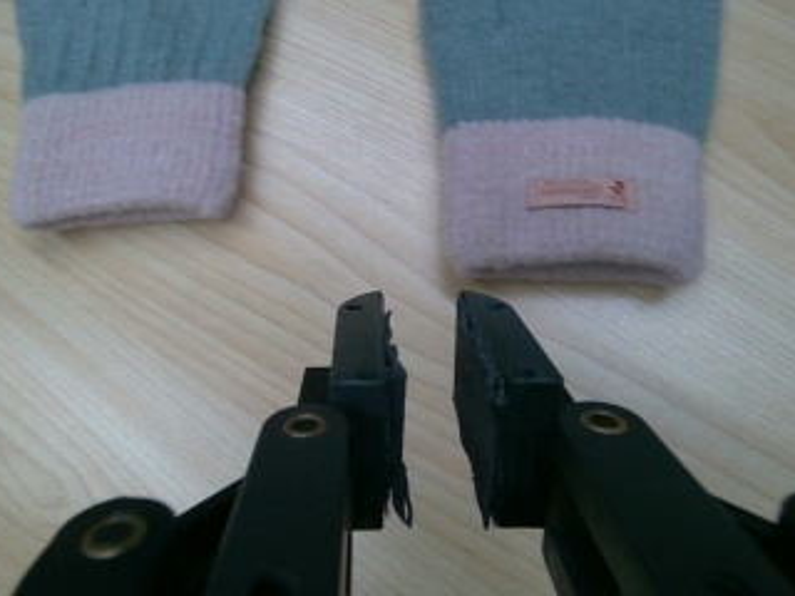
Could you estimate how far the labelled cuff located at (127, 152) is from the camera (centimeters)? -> ~19.3 cm
